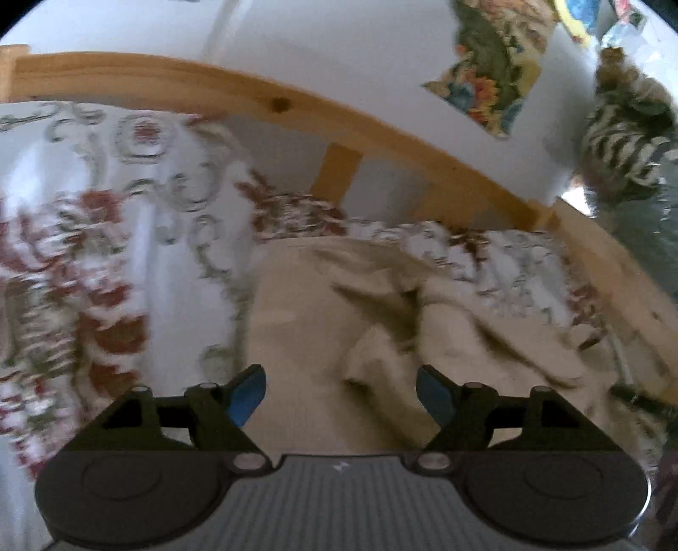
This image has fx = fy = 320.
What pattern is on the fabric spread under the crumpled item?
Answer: Flowers and curling scrolls
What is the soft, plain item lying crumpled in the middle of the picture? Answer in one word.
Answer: Garment
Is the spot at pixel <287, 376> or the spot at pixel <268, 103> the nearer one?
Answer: the spot at pixel <287, 376>
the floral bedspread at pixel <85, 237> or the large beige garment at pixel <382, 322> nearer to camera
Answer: the floral bedspread
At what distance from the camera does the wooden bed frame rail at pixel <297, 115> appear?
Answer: 34.2cm
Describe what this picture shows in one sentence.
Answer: A black gripper with blue-tinted fingertips is in front of a crumpled beige garment lying on a floral bedspread, with a wooden rail and a pale wall behind.
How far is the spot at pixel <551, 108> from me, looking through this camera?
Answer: 51.2cm
